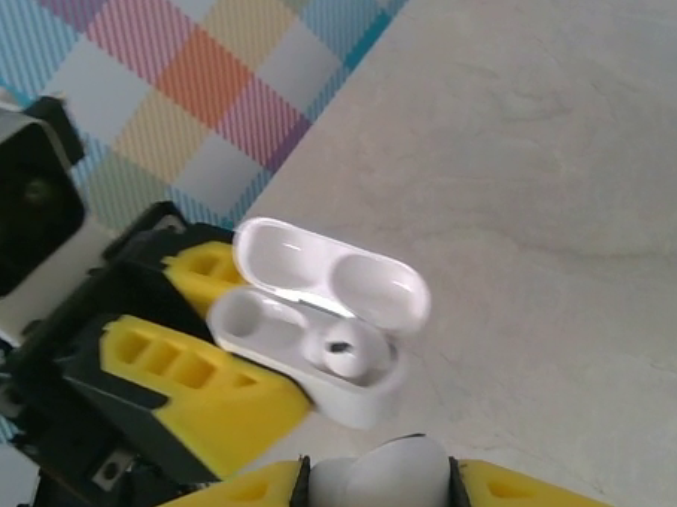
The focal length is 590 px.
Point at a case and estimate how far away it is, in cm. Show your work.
Pixel: (333, 321)
Edges: (234, 288), (404, 356)
Size in the image = √((404 - 234)² + (356 - 288)²) = 183 px
Actual size ≈ 5.5 cm
Distance = focal length × actual size / size in the image = 590 × 5.5 / 183 = 17.7 cm
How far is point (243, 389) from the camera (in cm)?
15.9
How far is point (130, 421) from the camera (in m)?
0.170
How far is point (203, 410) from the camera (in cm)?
15.7
